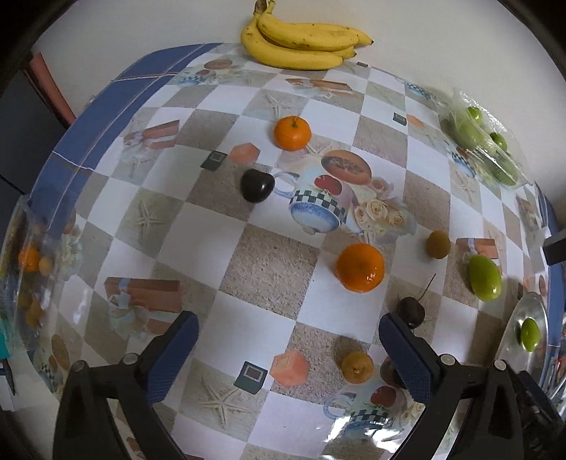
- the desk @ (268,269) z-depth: 6.8 inches
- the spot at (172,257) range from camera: 6.8 inches
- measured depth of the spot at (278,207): 7.4 inches
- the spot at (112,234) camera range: 6.9 inches
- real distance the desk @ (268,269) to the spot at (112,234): 6.8 inches
